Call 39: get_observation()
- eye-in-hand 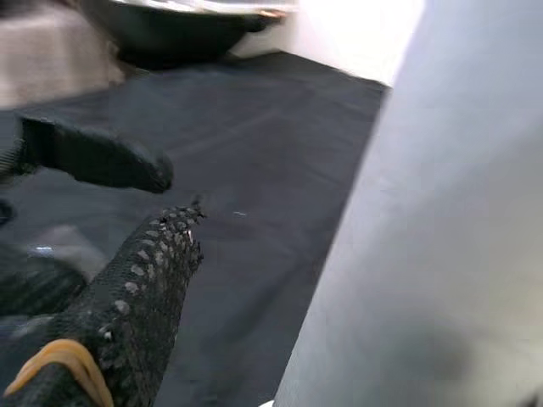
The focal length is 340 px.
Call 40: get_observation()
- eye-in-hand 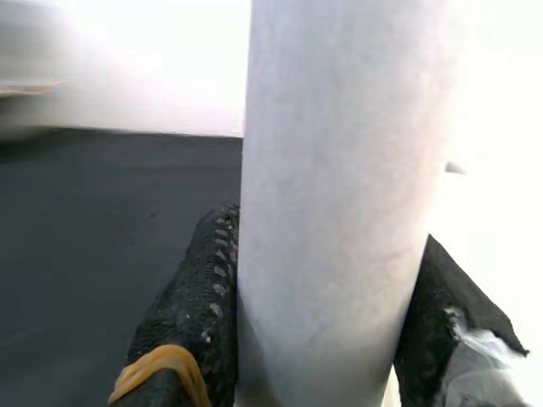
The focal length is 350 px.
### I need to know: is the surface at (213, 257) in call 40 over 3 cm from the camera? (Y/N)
Y

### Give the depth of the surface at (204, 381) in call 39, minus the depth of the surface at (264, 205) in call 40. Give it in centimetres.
14.9 cm

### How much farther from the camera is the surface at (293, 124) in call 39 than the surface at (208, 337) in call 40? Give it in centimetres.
41.5 cm

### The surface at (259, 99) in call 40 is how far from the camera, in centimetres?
About 5.6 cm

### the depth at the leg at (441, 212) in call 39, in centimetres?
About 5.2 cm

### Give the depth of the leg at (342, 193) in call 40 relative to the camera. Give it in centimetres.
About 5.2 cm

